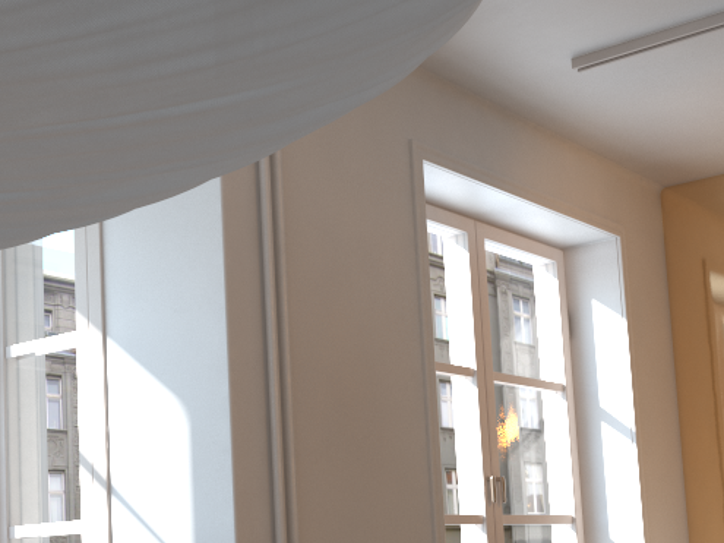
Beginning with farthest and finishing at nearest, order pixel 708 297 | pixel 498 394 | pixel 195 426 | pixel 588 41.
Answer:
pixel 498 394 → pixel 708 297 → pixel 588 41 → pixel 195 426

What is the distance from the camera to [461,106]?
445 cm

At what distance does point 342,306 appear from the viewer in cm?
370

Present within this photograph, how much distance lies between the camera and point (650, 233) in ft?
18.3

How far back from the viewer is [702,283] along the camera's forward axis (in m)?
5.55

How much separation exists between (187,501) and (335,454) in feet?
1.55

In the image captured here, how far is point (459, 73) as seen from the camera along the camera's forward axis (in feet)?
14.1

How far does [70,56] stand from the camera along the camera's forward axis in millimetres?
621

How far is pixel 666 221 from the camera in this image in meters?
5.70

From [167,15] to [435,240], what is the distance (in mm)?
53085

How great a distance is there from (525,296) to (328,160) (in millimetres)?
52098

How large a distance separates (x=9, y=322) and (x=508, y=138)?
1347 centimetres

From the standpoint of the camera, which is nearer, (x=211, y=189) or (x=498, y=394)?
(x=211, y=189)

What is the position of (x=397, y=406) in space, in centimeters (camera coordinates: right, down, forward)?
(10, 40, 383)

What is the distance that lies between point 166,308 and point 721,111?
2.39m

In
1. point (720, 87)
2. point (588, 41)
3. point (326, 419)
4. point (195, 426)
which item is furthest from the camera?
point (720, 87)

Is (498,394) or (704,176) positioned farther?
(498,394)

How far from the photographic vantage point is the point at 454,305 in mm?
27516

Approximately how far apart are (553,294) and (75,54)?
15.0 meters

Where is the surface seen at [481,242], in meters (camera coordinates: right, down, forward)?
(0.45, -0.10, 4.88)

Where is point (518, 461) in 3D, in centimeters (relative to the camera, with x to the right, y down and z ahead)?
(642, 779, 5273)

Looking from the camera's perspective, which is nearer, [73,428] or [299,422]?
[299,422]

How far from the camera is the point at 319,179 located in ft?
12.2
